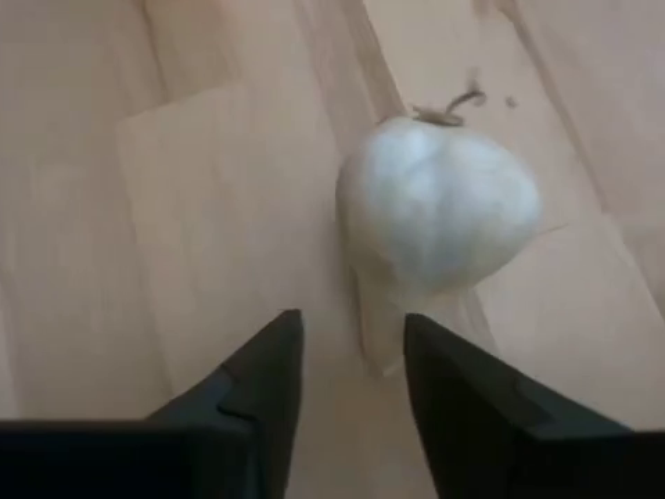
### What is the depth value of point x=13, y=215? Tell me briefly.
About 144 millimeters.

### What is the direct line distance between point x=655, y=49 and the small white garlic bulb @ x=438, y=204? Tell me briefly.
103 millimeters

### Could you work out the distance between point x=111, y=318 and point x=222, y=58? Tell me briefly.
Close to 92 millimeters.

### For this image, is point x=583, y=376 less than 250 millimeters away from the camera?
yes

